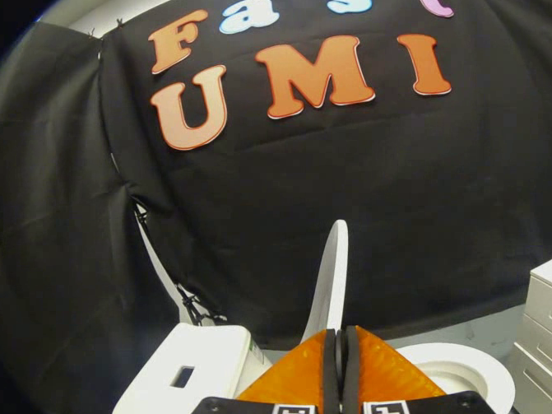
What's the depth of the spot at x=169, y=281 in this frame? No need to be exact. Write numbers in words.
one hundred twenty-six centimetres
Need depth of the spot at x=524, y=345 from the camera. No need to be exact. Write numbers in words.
thirty-nine centimetres
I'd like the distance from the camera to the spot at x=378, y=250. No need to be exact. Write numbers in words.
one hundred four centimetres
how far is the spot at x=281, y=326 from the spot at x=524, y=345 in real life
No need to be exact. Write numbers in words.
one hundred fifteen centimetres
